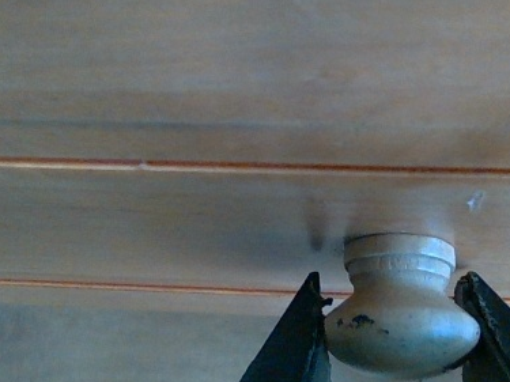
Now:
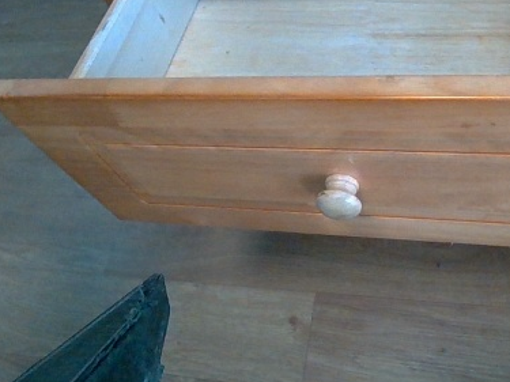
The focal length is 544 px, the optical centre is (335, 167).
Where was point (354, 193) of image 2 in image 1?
out of view
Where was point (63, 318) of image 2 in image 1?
out of view
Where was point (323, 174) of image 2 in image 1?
out of view
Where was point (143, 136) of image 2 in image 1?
out of view
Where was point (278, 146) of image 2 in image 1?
out of view
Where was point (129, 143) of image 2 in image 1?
out of view
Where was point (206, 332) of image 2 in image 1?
out of view
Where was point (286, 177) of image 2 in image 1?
out of view
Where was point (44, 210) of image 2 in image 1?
out of view
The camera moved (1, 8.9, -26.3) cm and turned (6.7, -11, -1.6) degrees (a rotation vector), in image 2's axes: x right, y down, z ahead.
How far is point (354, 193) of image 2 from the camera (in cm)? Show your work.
Same point in image 1: out of view, so can't triangulate
Depth by eye ≈ 29.1 cm
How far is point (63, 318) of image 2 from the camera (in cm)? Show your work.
Same point in image 1: out of view, so can't triangulate
Depth by eye ≈ 68.2 cm
